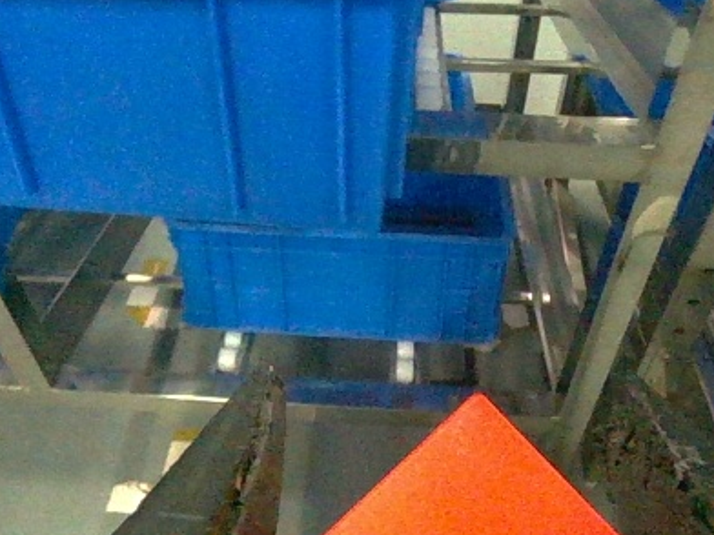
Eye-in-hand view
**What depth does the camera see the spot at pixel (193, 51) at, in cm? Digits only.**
38.2

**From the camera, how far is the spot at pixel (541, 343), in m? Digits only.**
0.986

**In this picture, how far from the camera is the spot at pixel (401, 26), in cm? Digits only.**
37.1

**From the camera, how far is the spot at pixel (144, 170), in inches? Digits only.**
17.3

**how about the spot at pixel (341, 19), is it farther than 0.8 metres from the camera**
nope

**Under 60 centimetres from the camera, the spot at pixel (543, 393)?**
nope

